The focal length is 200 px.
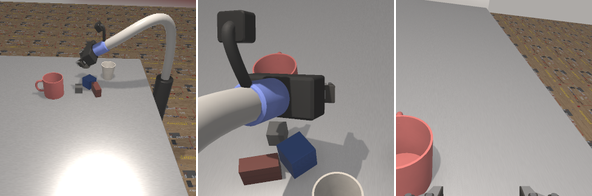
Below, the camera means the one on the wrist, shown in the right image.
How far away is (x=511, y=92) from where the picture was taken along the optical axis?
0.563 m

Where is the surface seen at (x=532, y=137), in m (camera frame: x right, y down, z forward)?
(0.082, 0.085, 0.437)

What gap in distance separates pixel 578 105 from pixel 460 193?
1.964m

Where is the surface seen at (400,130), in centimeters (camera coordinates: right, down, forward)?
(-14.5, 5.0, 30.4)

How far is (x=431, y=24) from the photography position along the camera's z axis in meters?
0.877

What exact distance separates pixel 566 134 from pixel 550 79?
2.008m

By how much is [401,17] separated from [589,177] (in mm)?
927

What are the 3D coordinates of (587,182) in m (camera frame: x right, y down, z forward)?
(0.167, 0.152, 0.373)

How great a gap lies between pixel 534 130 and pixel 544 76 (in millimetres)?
2069

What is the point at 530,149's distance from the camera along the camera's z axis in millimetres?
408

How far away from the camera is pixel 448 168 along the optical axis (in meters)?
0.336

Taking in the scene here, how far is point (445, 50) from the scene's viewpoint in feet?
2.276

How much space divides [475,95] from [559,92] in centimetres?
183.0

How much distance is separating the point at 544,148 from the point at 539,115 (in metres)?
0.107

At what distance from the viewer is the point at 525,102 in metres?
0.535

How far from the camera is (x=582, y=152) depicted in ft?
1.412

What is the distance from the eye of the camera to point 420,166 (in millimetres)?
247

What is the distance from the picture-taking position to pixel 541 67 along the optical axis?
8.607ft
